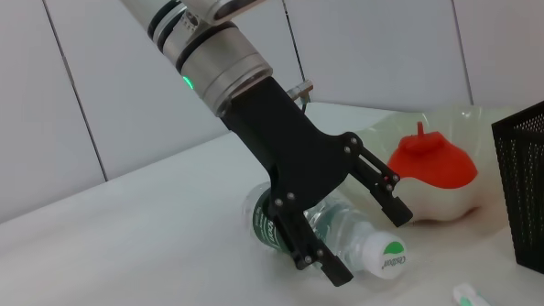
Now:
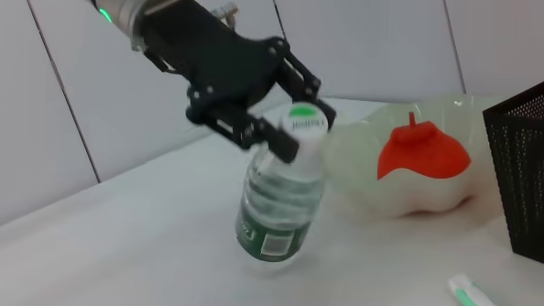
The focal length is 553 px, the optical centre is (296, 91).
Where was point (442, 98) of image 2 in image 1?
[450, 109]
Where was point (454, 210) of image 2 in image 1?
[460, 220]
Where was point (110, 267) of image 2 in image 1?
[119, 265]
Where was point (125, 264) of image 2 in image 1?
[134, 262]
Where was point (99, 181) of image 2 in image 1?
[106, 179]
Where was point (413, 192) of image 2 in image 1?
[420, 201]
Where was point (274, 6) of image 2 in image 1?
[284, 12]
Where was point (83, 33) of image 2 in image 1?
[97, 33]
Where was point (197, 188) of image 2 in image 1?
[205, 189]
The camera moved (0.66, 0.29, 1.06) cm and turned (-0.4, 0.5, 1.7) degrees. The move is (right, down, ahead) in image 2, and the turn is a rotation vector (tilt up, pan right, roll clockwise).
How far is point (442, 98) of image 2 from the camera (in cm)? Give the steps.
Same point in image 1: (450, 109)
Lens distortion: small
Corrected for the turn = (450, 109) rotated by (0.4, -0.5, -1.7) degrees = (445, 101)
Disparity in x = 445 - 442 = 3 px, too small to triangulate
Depth by eye ≈ 62.5 cm
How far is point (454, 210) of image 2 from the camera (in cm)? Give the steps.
Same point in image 1: (460, 220)
Lens distortion: small
Corrected for the turn = (460, 220) rotated by (0.4, -0.5, -1.7) degrees = (458, 211)
Disparity in x = 458 - 454 = 4 px, too small to triangulate
Depth by eye ≈ 48.8 cm
